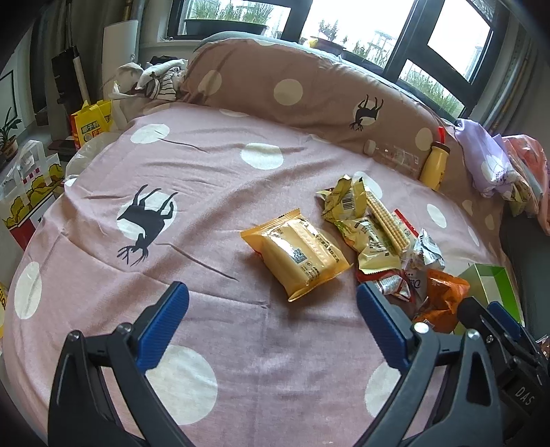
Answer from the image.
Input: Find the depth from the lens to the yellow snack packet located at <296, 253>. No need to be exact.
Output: Depth: 19 cm.
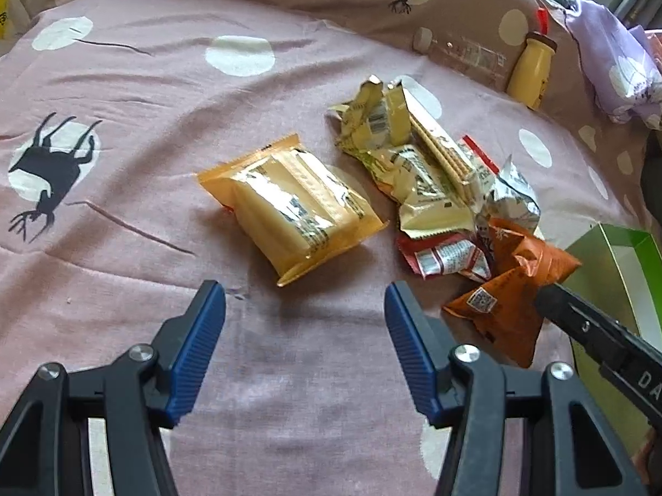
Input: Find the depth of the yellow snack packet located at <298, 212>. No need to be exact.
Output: Depth: 18 cm.
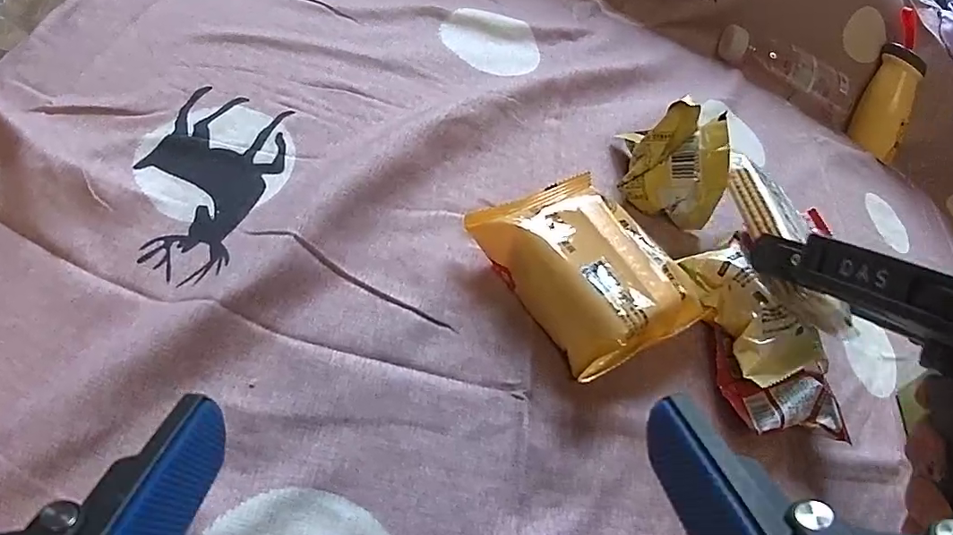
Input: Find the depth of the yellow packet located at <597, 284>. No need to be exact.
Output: Depth: 21 cm.
